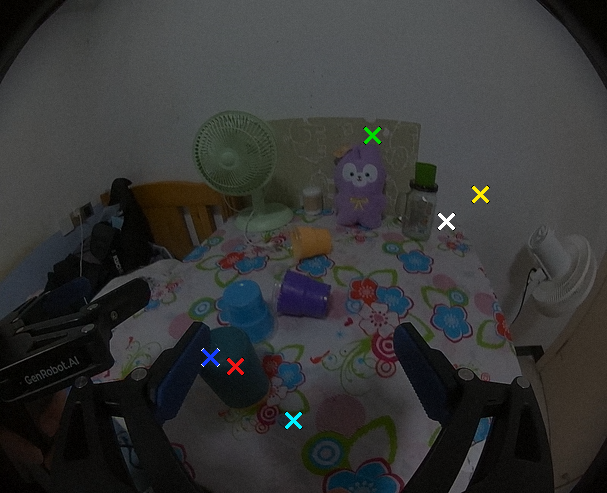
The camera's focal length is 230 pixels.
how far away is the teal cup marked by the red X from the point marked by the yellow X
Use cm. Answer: 75.0
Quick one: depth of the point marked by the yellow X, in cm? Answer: 53.4
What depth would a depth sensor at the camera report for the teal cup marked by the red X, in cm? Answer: 19.1
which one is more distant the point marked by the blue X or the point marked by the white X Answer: point marked by the white X
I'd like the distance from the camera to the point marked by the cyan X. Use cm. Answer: 22.7
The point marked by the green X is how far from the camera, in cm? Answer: 55.7
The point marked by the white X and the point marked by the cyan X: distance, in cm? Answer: 67.1
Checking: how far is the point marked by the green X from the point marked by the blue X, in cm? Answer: 62.7
